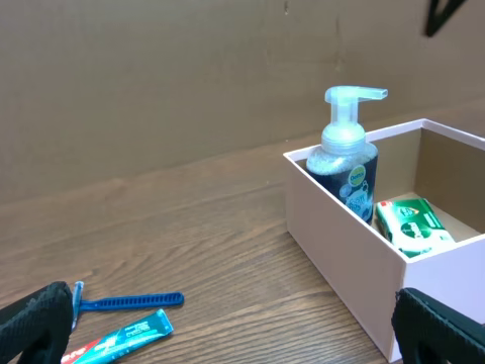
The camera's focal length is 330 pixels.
Relative to the toothpaste at x=107, y=347, the gripper is on the right.
Gripper direction (vertical, image) to get away from the toothpaste at x=107, y=347: up.
